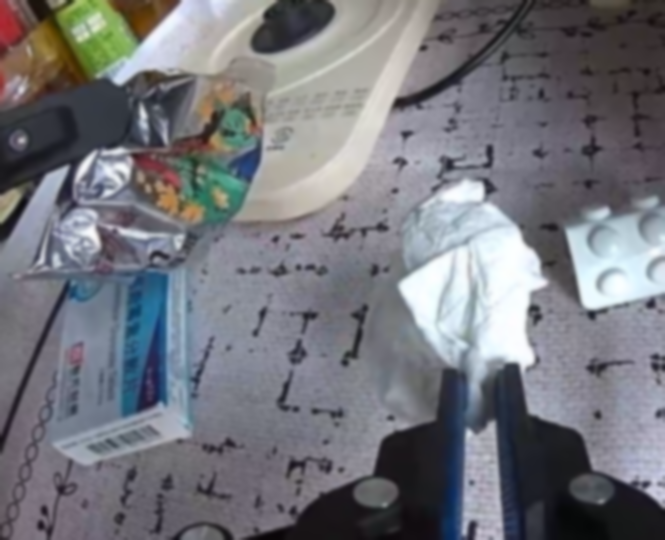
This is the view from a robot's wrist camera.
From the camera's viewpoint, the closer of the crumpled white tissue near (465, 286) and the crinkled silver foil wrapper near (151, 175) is the crumpled white tissue.
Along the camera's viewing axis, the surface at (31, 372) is 28.3 cm out.
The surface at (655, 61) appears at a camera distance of 23.9 cm.
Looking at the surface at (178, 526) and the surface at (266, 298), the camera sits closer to the surface at (178, 526).
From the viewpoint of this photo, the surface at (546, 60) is 27.0 cm away.
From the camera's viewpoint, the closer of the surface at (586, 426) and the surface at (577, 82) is the surface at (586, 426).
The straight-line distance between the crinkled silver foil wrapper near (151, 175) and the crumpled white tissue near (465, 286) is 9.3 cm.
